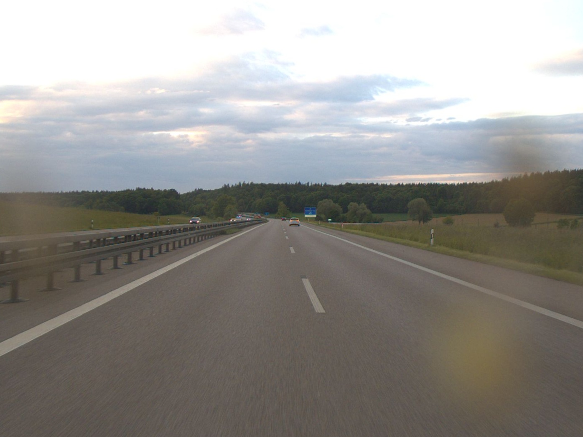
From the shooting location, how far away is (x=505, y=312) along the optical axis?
36.4ft

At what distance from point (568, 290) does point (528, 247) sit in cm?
1303

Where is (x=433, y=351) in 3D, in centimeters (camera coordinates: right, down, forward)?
(163, 146, 771)

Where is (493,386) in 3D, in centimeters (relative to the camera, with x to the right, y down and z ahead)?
(184, 146, 612)

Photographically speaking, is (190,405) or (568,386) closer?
(190,405)

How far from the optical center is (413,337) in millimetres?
8696

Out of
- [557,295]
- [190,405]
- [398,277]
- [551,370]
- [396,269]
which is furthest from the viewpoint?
[396,269]

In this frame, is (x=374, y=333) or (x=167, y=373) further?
(x=374, y=333)

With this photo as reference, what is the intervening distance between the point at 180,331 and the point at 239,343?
3.64 ft

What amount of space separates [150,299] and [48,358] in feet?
16.6

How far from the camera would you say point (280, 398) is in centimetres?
570

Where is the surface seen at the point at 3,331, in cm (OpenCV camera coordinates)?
(-371, 139, 878)

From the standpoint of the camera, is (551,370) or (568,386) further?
(551,370)

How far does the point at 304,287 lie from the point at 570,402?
29.9 ft

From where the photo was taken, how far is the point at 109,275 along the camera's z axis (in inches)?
694

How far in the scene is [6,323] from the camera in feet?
31.3

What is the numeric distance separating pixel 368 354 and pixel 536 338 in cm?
264

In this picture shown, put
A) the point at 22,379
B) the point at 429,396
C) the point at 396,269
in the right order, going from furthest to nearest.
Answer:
the point at 396,269 → the point at 22,379 → the point at 429,396

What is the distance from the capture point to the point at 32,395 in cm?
569

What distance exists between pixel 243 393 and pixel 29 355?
2.82 meters

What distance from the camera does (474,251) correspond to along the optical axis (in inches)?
1128

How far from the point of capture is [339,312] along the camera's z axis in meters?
10.7

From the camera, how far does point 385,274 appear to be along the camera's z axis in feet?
58.7
